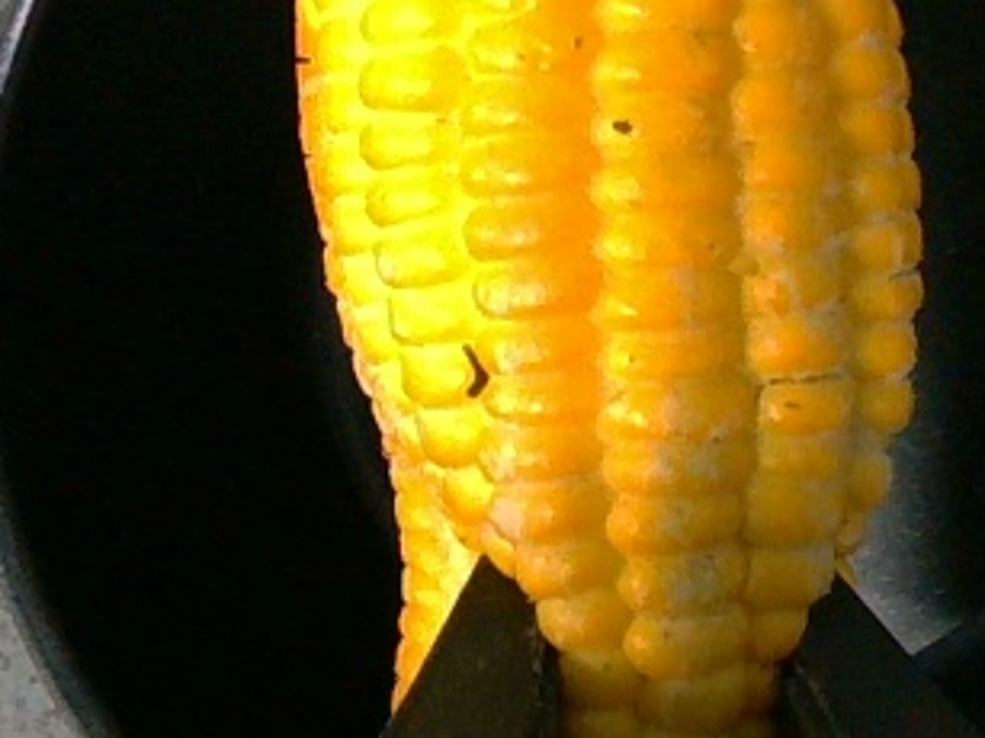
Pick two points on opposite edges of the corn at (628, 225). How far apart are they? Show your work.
True size ≈ 4.1 cm
Edge pixels: (326, 245), (915, 207)
Size in pixels = √((915 − 326)² + (245 − 207)²) = 590 px
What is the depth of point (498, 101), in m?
0.08
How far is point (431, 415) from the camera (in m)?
0.08
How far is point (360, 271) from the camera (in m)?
0.09
